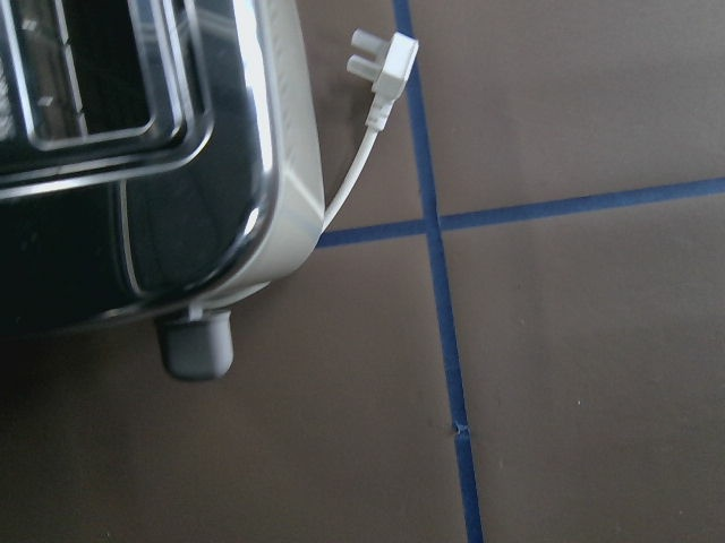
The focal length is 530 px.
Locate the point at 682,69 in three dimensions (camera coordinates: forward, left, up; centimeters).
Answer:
(33.2, -20.2, 13.0)

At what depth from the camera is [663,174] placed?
334 millimetres

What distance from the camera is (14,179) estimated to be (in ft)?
0.496

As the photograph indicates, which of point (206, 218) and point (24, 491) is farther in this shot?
point (24, 491)

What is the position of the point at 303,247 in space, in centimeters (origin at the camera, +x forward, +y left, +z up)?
(27.1, 3.1, 1.4)

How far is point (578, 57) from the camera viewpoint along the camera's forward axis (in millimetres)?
332

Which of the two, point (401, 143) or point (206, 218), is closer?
point (206, 218)

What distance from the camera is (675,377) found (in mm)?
339

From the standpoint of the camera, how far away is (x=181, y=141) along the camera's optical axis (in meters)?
0.153

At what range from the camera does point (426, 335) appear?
1.114 ft

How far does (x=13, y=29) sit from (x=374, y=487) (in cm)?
30.4

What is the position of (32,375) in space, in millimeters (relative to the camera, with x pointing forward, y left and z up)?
(342, 216, -66)

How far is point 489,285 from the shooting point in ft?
1.109

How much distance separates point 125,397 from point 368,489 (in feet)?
0.555

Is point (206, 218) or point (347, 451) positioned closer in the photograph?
point (206, 218)

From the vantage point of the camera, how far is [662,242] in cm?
33.6

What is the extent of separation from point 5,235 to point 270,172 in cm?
7.8

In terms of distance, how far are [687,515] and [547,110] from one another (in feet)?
0.912

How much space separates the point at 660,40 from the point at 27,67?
0.349 m

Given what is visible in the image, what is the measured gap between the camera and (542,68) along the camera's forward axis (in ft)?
1.092
